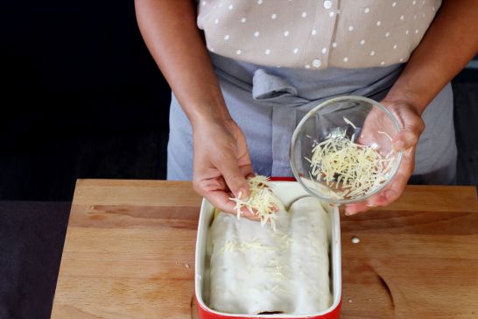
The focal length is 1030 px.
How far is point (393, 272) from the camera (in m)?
1.30
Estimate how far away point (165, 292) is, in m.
1.28
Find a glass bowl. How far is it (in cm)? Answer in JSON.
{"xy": [344, 128], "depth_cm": 129.8}
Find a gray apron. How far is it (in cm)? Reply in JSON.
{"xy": [291, 103], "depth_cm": 136.8}
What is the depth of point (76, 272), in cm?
129.8
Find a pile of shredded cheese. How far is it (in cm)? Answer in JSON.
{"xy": [349, 166], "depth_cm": 125.2}
